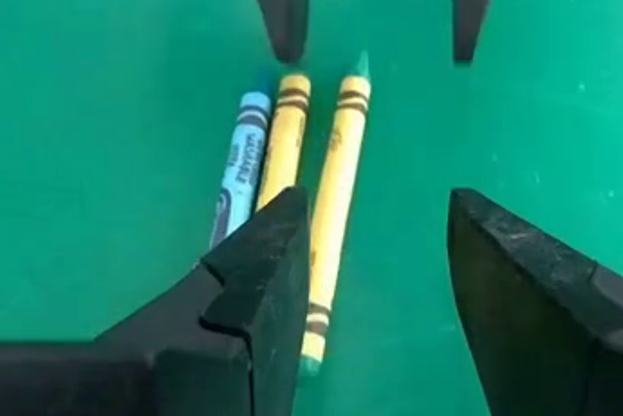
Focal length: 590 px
lateral correction for the blue crayon at column 250, row 136 ... Left.
the blue crayon at column 250, row 136 along-axis distance ahead of gripper ... 5 cm.
forward distance from the fingertips along the gripper's pointing direction to the yellow-green crayon at column 342, row 161 ... 4 cm.
